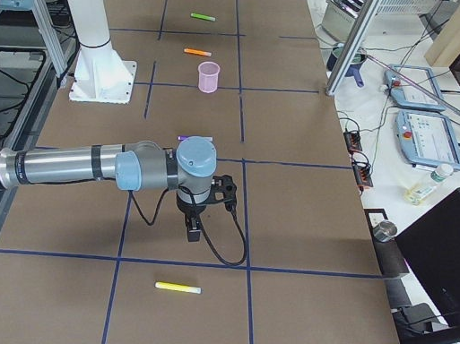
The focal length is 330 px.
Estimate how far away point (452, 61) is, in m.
1.700
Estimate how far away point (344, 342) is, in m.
0.893
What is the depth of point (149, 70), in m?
1.535
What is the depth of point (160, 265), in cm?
101.4
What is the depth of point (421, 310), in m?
1.030
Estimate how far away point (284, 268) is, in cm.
100.7
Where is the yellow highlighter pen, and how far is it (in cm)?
(164, 286), 97.1 cm
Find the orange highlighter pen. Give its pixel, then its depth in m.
(187, 50), 1.614 m
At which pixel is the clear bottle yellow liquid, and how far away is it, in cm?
(417, 193), 121.0 cm
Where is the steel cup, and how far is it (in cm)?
(386, 230), 109.5 cm
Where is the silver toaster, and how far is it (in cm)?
(342, 9), 177.2 cm
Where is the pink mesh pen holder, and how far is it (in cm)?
(208, 77), 138.3 cm
